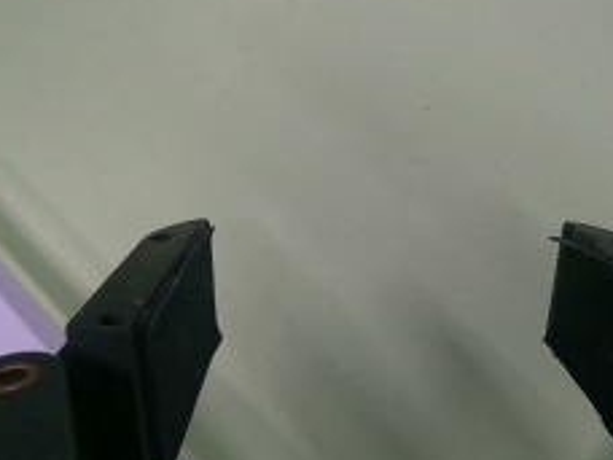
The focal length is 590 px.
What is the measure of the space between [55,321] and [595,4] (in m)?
0.160

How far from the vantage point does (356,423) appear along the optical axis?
125 millimetres

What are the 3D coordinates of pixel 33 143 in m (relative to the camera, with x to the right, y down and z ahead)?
(-0.072, -0.023, 0.159)

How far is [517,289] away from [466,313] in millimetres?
13

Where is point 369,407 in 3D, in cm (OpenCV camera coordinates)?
(1.4, 3.8, 12.5)

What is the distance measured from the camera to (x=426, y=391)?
0.411ft

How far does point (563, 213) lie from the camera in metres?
0.136

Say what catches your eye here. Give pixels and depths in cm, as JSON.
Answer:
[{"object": "tray", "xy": [369, 90], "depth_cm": 15.4}]

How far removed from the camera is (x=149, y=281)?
77 millimetres

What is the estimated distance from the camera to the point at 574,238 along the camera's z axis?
0.091 metres

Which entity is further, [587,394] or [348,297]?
[348,297]

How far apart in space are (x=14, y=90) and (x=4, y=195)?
0.105 ft

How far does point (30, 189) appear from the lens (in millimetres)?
154

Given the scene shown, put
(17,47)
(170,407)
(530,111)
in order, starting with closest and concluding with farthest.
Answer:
(170,407) < (530,111) < (17,47)

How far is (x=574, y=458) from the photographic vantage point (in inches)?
4.61

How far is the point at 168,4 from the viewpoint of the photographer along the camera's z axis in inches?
6.73

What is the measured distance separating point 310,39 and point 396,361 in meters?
0.090

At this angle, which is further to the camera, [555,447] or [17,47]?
[17,47]
